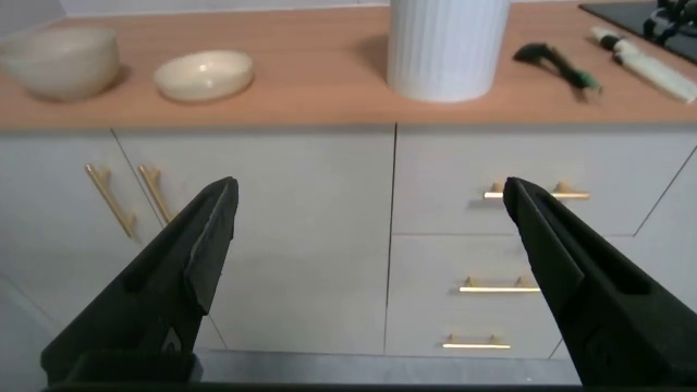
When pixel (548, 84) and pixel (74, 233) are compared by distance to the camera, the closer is pixel (548, 84).
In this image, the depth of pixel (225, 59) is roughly 53.8 cm.
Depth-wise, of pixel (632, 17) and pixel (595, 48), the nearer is pixel (595, 48).
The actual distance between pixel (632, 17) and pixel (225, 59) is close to 78.0 cm.
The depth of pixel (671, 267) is 64.5 cm.
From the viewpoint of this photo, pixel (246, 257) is 67.4 cm away.
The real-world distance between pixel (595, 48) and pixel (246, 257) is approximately 70.4 cm.
